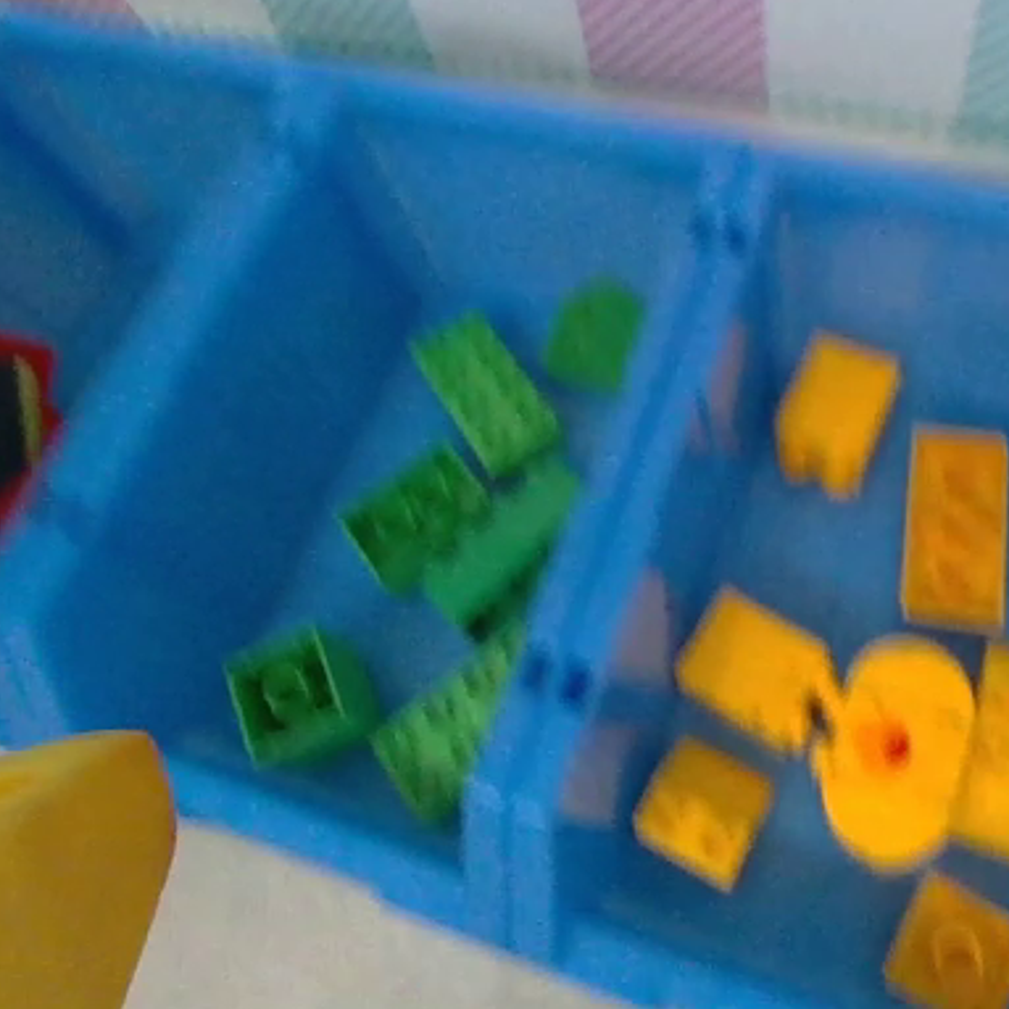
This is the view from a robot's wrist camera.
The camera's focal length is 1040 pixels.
Give an estimate of the distance between the yellow brick located at (707, 802) and the small green block located at (301, 694).
[A] 0.133 metres [B] 0.329 metres [C] 0.209 metres
A
Edge to edge, how wide is the yellow brick located at (707, 802)?
[A] 0.035 metres [B] 0.138 metres [C] 0.069 metres
A
how far away is the yellow brick located at (707, 802) from the camera in this shot
[A] 0.196 metres [B] 0.317 metres
B
Determine whether the small green block located at (301, 694) is narrower than 0.1 metres.
[A] Yes [B] No
A
What's the grasp width for the green brick located at (414, 517)?
[A] 0.019 metres [B] 0.048 metres [C] 0.012 metres [D] 0.030 metres
B
